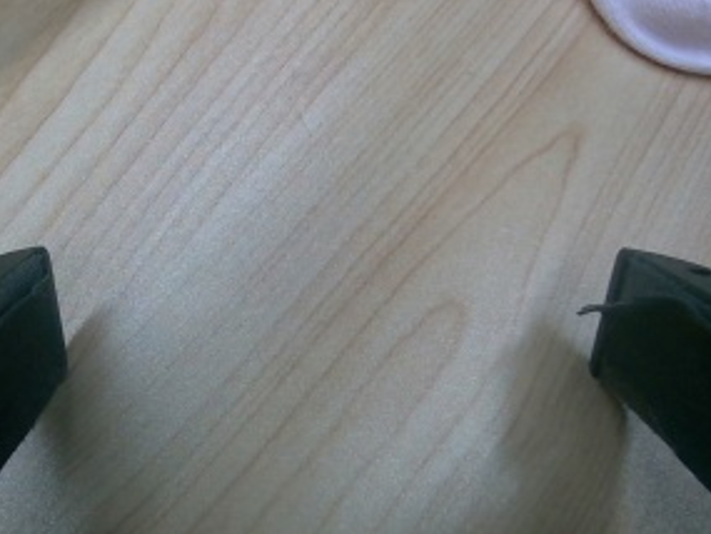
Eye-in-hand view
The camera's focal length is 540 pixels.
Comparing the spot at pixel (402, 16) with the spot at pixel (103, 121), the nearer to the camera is the spot at pixel (103, 121).
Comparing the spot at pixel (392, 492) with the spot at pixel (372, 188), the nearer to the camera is the spot at pixel (392, 492).
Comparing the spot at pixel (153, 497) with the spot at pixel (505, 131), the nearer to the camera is the spot at pixel (153, 497).
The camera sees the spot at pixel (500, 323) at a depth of 10 cm.
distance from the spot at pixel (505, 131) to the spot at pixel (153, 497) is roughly 10 cm
